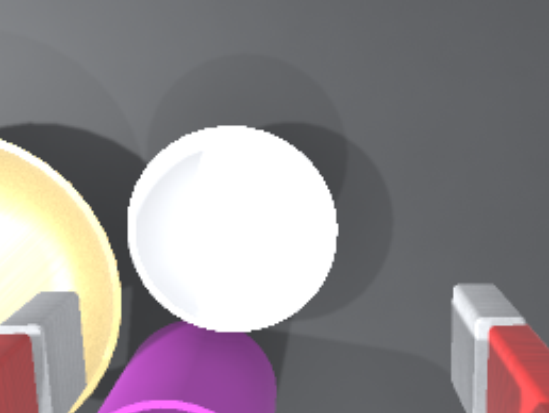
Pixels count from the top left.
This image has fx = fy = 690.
From this vantage point, how far off is the bowl near column 233, row 228, in mm?
roughly 300 mm
Let me know the depth of the point at column 147, row 30. I need it in mm.
roughly 292 mm
In this picture, how far from the camera is the point at column 192, row 81, in mm?
roughly 294 mm
Depth estimate for the point at column 45, row 241, please. I need it in mm.
roughly 305 mm
